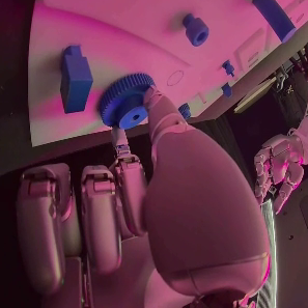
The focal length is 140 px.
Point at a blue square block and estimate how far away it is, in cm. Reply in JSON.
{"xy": [75, 77], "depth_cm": 5.8}
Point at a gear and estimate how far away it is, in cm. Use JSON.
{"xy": [128, 100], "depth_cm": 12.0}
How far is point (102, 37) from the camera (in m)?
0.072
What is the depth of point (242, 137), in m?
2.163
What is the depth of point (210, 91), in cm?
27.6
